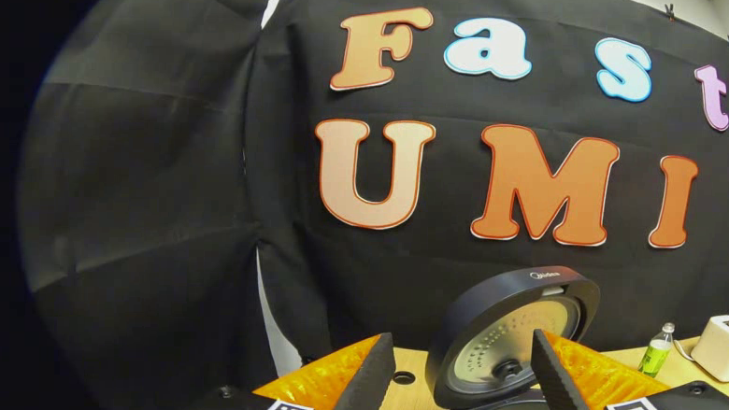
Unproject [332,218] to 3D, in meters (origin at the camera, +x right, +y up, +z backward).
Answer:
(-0.094, -0.041, -0.851)

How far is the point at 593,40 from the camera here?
526 mm

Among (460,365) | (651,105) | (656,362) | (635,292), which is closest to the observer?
(460,365)

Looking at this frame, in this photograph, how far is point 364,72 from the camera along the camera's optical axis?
0.758 m

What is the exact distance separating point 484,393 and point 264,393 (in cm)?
35.1

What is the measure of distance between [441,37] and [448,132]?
0.324 metres

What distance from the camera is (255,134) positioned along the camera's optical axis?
908mm

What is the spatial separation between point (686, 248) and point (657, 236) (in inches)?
5.48

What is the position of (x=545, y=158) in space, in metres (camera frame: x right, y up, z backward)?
(0.415, 0.130, -0.597)

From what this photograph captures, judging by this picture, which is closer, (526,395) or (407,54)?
(526,395)

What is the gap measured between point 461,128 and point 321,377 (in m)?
0.679

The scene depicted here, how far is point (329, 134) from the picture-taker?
80.2 cm

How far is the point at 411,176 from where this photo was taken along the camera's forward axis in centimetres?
72.4

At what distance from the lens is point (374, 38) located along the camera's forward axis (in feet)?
2.445

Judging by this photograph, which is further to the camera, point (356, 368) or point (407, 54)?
point (407, 54)

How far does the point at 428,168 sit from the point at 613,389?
67.6 centimetres

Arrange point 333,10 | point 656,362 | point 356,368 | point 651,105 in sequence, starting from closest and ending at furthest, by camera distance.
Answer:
point 356,368 → point 656,362 → point 651,105 → point 333,10

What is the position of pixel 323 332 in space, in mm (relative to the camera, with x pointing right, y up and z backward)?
(-182, -526, -1019)

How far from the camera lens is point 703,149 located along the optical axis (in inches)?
16.40

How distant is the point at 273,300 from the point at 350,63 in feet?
2.915

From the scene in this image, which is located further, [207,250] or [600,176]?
[207,250]

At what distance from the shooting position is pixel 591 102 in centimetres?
54.9

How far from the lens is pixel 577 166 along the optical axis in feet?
1.870
